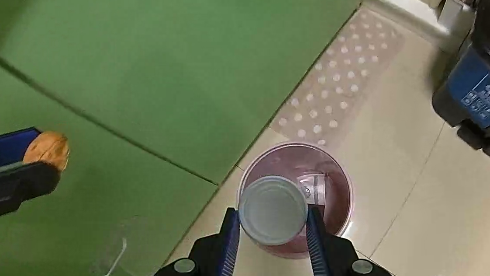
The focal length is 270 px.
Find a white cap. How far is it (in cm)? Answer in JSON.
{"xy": [271, 205], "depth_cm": 12.4}
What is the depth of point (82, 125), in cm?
24.5
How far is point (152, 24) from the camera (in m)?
0.255
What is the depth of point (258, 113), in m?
0.673
